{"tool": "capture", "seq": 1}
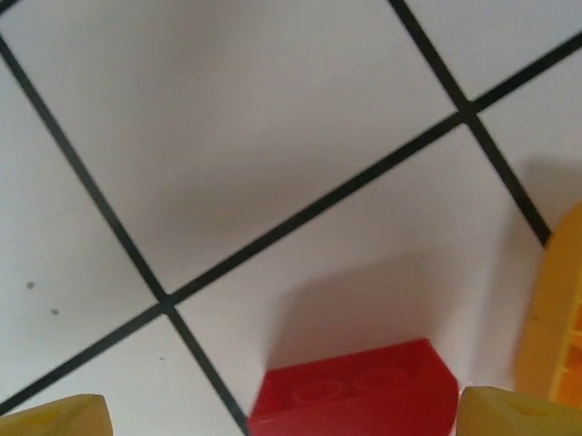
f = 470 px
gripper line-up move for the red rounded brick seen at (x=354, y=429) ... right by 17 millimetres / down by 15 millimetres
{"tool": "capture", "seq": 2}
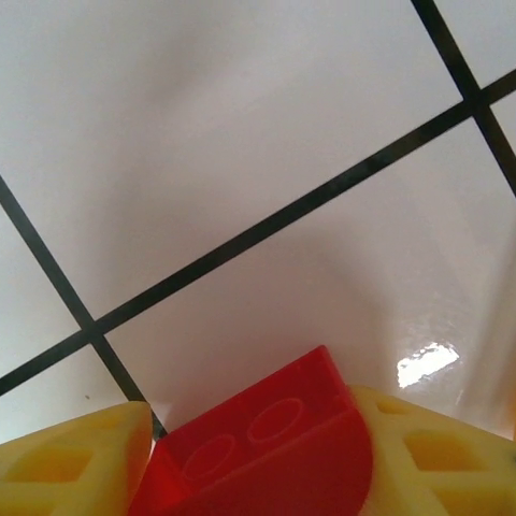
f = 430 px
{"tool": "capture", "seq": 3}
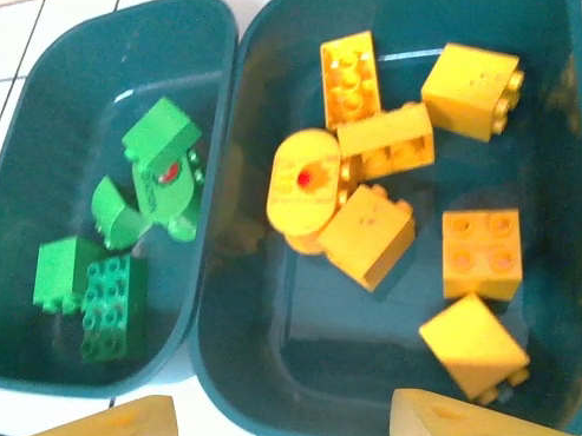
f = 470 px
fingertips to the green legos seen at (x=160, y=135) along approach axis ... 209 millimetres
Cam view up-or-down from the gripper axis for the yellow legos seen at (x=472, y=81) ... up
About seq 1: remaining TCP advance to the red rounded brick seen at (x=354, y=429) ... 10 millimetres
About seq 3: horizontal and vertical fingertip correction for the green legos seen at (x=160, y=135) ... left by 69 millimetres / up by 8 millimetres
